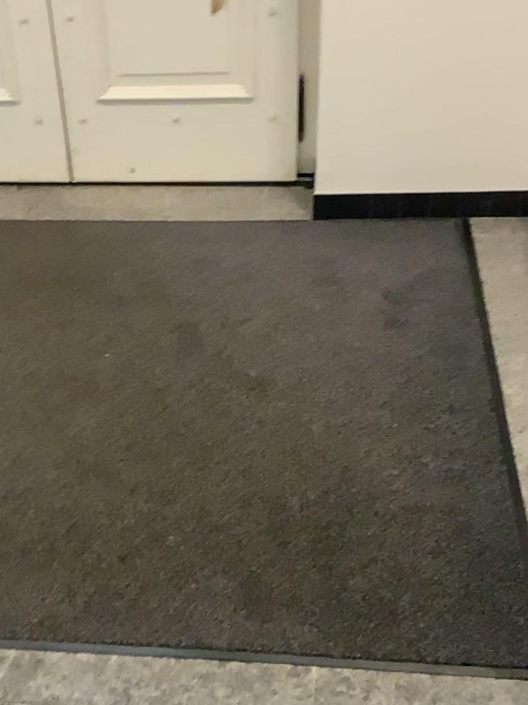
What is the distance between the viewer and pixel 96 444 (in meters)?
2.56

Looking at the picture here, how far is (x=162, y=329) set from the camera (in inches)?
119

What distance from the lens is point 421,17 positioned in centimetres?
326

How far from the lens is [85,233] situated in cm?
361

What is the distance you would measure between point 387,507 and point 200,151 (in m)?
1.91

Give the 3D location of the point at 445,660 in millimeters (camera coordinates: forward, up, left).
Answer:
(1968, -597, -352)

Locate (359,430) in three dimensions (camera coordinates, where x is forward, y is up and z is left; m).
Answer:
(2.60, -0.20, -0.24)

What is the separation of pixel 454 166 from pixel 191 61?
0.99 meters

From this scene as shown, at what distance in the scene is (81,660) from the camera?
1.97 metres

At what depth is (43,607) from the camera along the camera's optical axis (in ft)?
6.85

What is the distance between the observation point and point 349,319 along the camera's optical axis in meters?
3.06

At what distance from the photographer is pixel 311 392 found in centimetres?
275

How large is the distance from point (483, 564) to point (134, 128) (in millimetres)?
2266

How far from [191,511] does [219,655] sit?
0.44 m

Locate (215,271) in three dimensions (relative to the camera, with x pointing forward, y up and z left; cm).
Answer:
(333, 26, 16)

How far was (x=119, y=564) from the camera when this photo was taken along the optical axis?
2.20 metres
